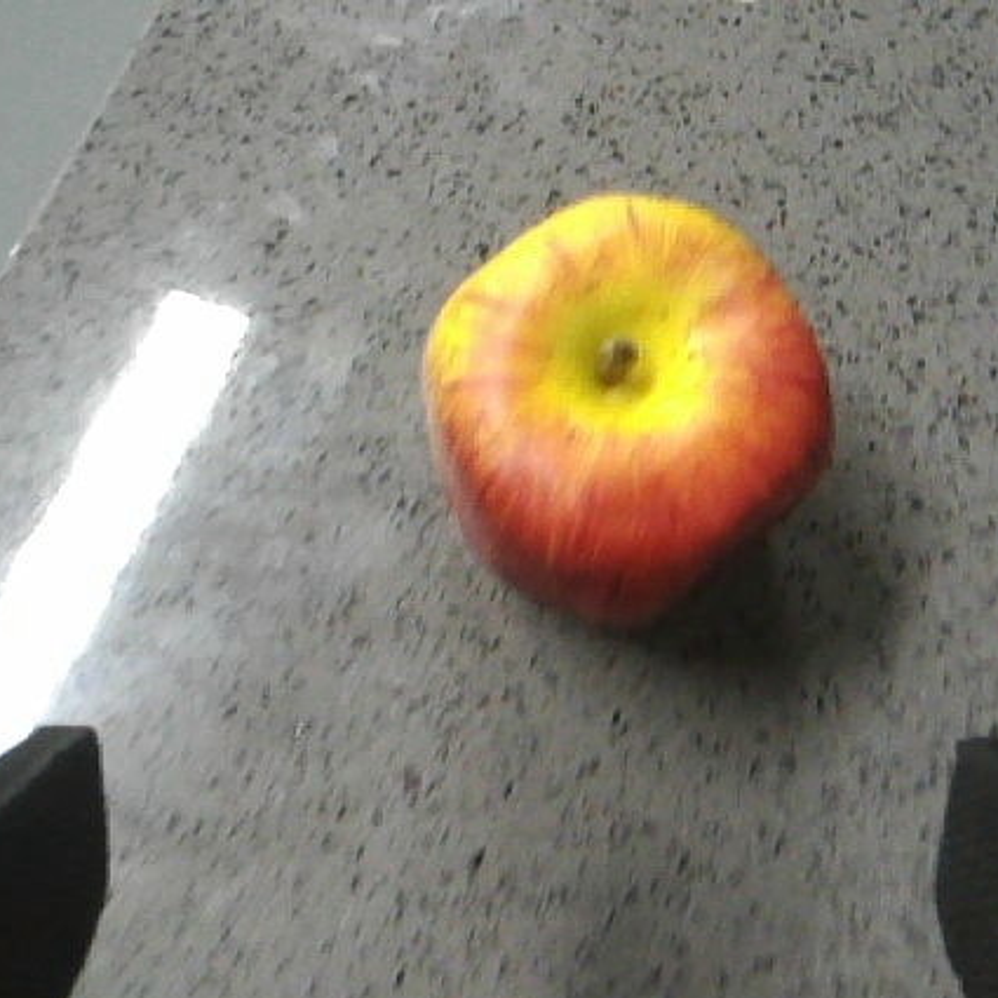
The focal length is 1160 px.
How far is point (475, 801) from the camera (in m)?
0.22
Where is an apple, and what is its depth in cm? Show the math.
Pixel: (628, 386)
Endpoints: (462, 527), (776, 274)
Span in the image = √((776 − 462)² + (527 − 274)²) = 403 px
Actual span ≈ 6.4 cm
Distance from the camera = focal length × actual span / span in the image = 1160 × 6.4 / 403 = 18.4 cm
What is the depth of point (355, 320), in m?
0.26
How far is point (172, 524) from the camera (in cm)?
24.1
